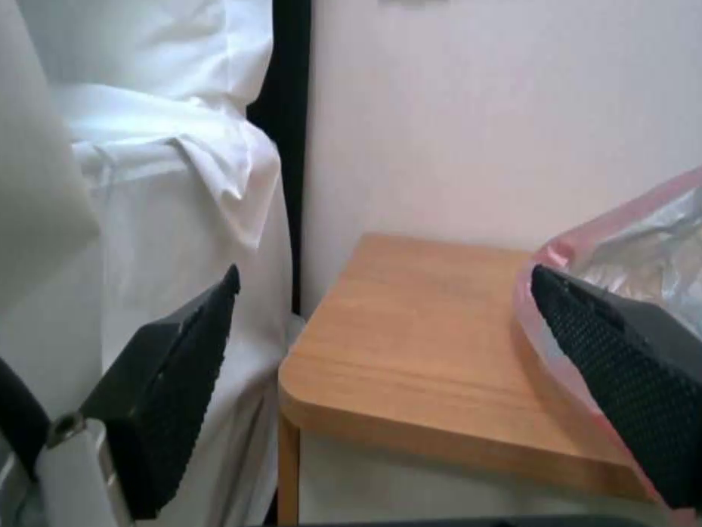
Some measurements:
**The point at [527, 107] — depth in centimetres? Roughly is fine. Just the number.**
48

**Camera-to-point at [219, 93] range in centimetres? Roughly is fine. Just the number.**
32

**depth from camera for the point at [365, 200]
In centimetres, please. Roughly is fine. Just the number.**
54

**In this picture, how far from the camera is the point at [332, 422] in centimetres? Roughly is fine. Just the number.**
20

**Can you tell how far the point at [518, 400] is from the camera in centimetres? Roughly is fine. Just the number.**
21

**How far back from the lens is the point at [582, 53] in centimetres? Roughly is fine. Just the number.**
46

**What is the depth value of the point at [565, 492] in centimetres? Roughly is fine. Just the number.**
19

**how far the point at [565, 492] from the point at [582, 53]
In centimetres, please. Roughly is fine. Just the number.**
43

